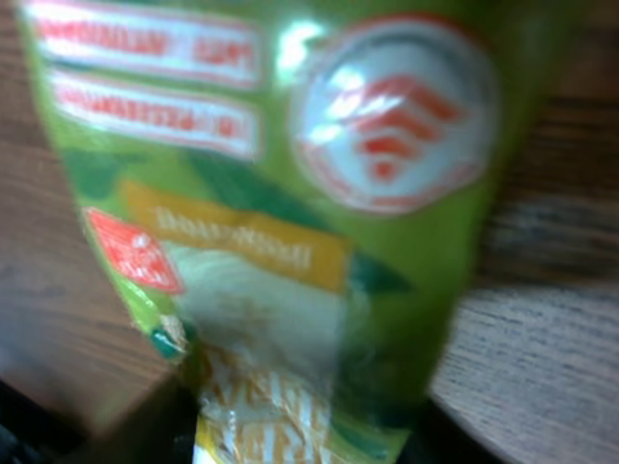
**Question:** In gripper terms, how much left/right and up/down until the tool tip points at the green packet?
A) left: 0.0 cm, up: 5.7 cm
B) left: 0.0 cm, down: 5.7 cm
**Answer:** A)

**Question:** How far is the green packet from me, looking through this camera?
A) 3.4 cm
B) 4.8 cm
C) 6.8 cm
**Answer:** C)

